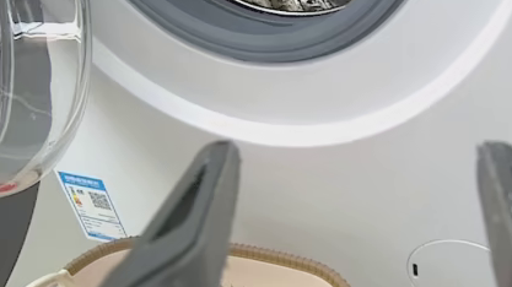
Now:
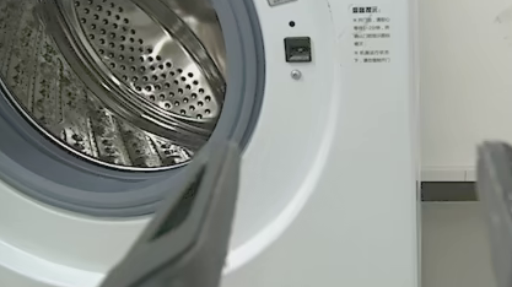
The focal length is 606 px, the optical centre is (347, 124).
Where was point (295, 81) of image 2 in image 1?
out of view
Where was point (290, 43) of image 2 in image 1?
out of view
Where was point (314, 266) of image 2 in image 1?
[481, 133]
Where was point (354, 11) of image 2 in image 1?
out of view
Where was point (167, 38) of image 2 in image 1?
out of view
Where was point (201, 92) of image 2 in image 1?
out of view
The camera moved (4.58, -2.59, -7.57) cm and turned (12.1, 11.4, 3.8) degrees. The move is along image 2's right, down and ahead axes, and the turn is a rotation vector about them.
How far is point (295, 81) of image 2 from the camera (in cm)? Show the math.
In image 1: out of view, so can't triangulate
Depth: about 52.7 cm
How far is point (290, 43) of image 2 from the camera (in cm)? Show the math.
In image 1: out of view, so can't triangulate
Depth: about 51.3 cm
